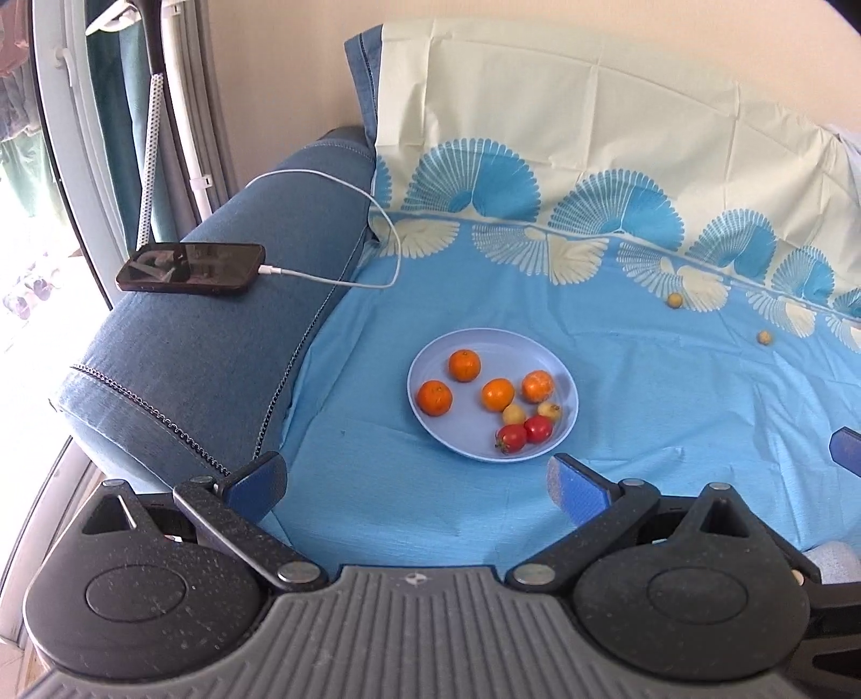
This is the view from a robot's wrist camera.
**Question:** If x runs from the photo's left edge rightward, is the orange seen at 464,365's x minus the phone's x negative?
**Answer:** no

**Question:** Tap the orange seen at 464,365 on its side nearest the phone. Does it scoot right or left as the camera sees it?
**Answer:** right

